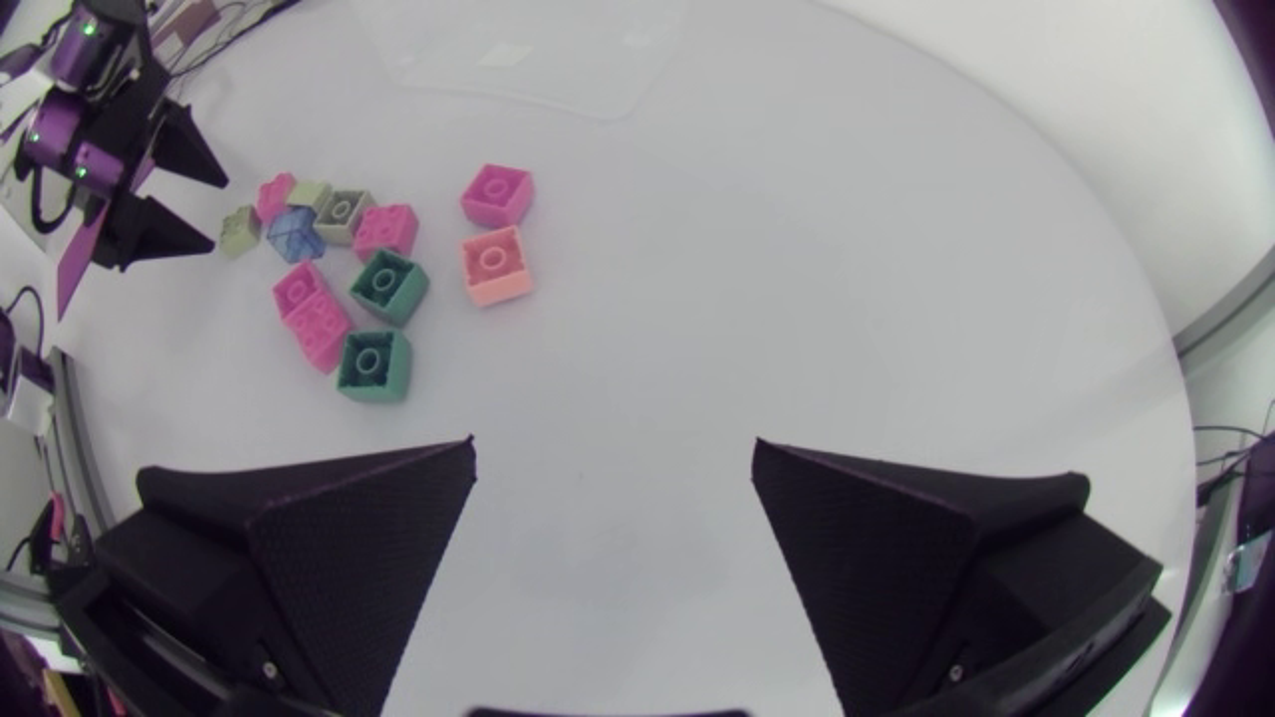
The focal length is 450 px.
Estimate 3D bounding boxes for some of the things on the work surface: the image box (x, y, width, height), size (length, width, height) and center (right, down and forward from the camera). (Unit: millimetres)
1. teal toy brick: [337, 329, 75, 73], [36, 34, 22], [-130, 7, 200] mm
2. pink toy brick: [285, 291, 68, 83], [40, 32, 22], [-171, -13, 207] mm
3. teal toy brick: [351, 249, 79, 78], [39, 35, 22], [-134, -36, 218] mm
4. pink toy brick: [462, 227, 72, 80], [37, 31, 20], [-73, -45, 225] mm
5. pink toy brick: [460, 163, 74, 66], [36, 35, 22], [-79, -92, 243] mm

